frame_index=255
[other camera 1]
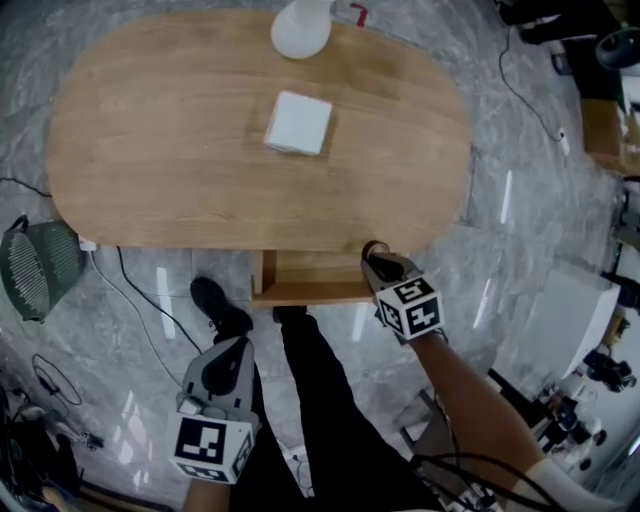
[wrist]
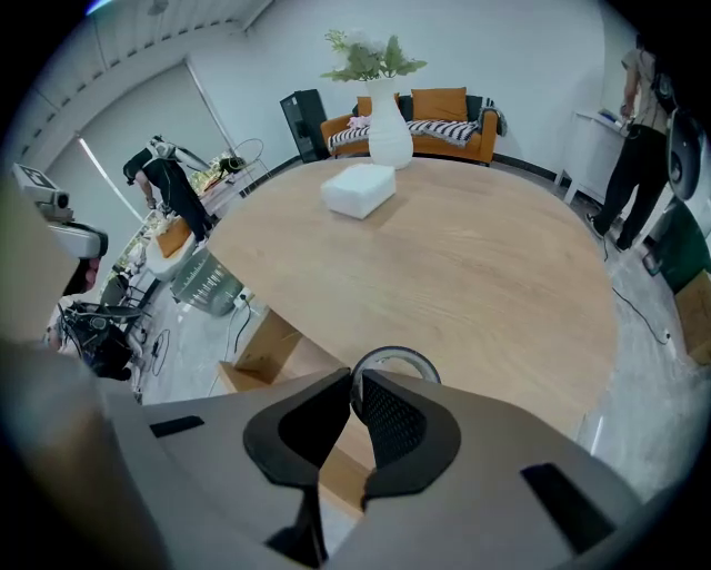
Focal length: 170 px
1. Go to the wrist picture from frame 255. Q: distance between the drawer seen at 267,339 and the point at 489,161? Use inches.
about 63.8 inches
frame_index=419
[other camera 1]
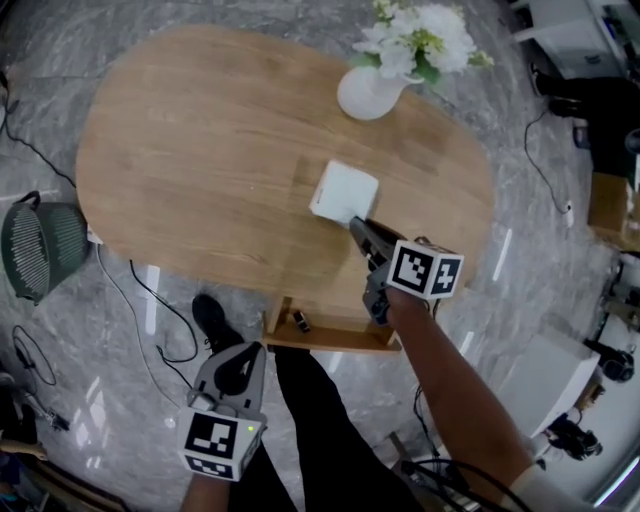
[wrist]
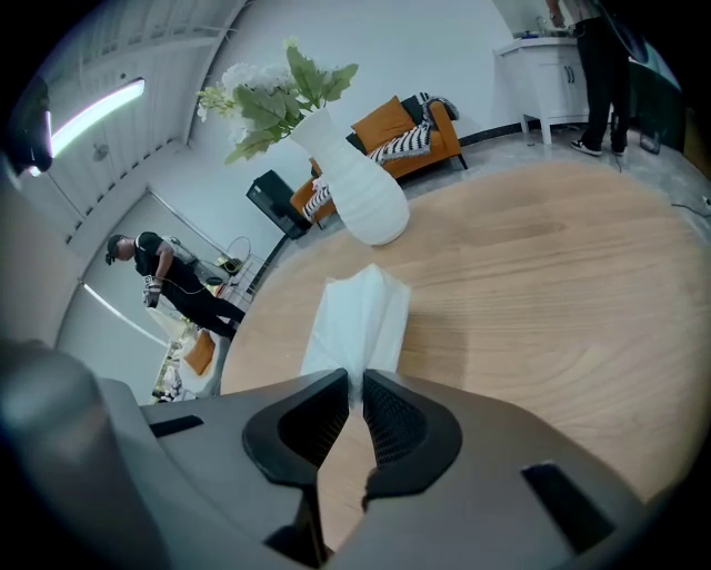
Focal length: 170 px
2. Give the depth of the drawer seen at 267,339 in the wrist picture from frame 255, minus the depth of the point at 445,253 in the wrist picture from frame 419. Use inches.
3.6 inches
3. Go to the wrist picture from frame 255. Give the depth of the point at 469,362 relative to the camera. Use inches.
about 4.7 inches
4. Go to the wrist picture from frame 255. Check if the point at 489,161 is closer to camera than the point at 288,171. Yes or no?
no
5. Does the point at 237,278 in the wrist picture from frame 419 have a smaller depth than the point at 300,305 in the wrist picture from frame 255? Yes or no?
no
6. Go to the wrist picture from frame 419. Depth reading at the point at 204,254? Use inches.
about 83.3 inches
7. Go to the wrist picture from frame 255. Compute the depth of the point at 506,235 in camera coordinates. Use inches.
about 6.9 inches
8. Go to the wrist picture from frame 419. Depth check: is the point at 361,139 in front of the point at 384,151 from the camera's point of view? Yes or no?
no
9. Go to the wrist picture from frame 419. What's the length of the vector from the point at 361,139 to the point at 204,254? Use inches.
about 107.0 inches
